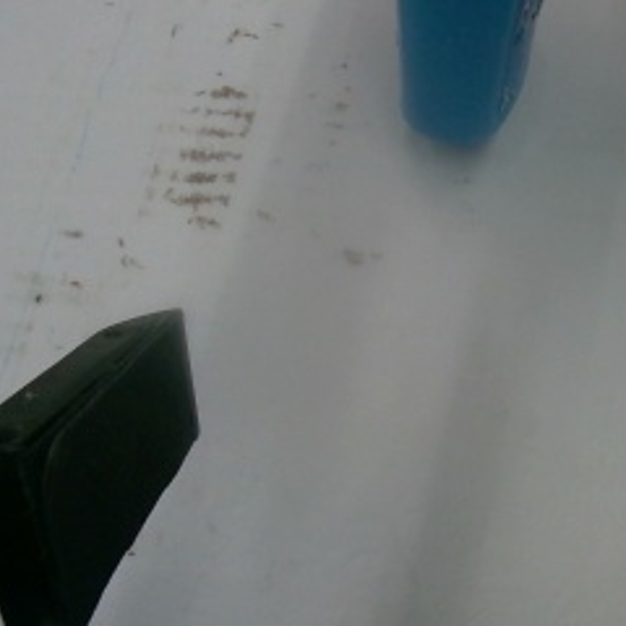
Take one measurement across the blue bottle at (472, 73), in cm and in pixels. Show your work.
Real size ~ 4.8 cm
Edge pixels: (402, 73), (522, 73)
Size in pixels = 522 - 402 = 120 px
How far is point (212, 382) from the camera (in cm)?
23.1
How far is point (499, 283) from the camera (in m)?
0.238
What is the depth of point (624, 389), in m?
0.224
